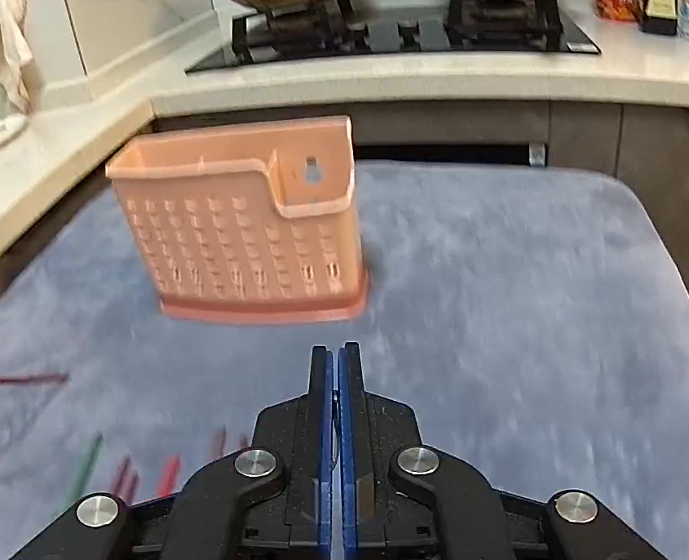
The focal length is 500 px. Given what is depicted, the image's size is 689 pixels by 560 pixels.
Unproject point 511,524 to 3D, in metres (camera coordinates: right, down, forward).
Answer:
(0.028, 0.042, 0.075)

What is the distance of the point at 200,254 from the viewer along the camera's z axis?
0.384 m

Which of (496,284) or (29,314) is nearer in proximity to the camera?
(496,284)

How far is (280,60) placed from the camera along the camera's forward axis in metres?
0.831

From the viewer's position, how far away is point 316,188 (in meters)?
0.400

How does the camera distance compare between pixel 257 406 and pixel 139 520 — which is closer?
pixel 139 520

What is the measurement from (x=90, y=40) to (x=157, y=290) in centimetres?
68.3

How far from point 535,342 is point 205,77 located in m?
0.740

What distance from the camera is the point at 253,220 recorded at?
1.162 ft

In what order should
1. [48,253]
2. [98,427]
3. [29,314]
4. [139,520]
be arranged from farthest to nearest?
[48,253], [29,314], [98,427], [139,520]

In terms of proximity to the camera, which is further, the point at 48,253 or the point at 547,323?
the point at 48,253

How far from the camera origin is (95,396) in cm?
36.7

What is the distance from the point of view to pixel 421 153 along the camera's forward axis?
2.602 ft

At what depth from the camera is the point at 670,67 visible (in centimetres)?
64.2

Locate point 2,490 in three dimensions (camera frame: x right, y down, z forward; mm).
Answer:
(-257, 166, 296)

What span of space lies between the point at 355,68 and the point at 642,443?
26.27 inches

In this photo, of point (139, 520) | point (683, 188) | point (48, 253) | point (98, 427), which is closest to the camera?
point (139, 520)

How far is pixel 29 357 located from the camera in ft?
1.330

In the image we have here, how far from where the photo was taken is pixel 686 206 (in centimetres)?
73.3

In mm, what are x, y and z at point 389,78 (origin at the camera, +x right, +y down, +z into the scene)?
(68, -298, 710)

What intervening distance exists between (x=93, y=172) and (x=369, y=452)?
0.751 metres

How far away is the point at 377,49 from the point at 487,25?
0.789 ft

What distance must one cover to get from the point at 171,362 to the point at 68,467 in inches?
4.81
